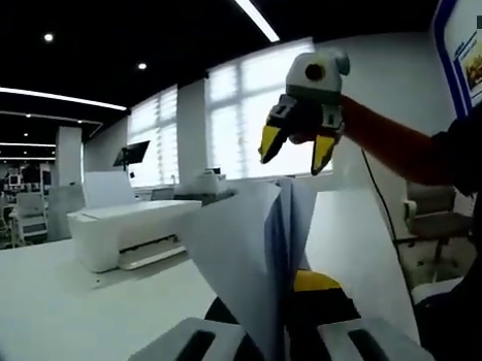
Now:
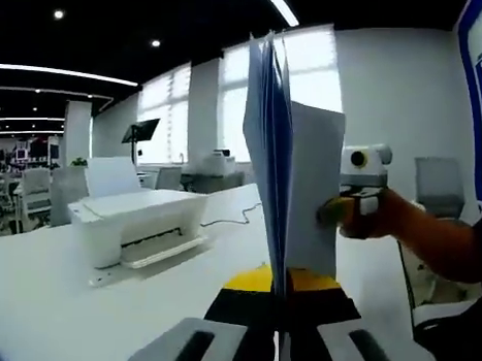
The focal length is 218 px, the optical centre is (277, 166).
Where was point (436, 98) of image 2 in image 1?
[418, 98]
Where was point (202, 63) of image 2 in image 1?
[188, 84]
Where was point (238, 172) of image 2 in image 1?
[230, 190]
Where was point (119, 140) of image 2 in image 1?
[110, 164]
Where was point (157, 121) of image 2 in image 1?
[147, 143]
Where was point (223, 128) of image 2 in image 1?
[212, 147]
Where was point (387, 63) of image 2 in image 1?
[367, 70]
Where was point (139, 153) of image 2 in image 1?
[131, 175]
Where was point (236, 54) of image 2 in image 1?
[221, 73]
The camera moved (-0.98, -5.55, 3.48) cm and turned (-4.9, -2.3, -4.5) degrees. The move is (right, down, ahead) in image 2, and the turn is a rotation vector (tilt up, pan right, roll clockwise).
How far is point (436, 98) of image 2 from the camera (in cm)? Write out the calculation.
Same point in image 1: (418, 98)
Lens distortion: too large to triangulate
Depth by eye ~ 189.8 cm
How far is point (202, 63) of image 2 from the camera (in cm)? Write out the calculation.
Same point in image 1: (188, 84)
Lens distortion: too large to triangulate
Depth by eye ~ 310.8 cm
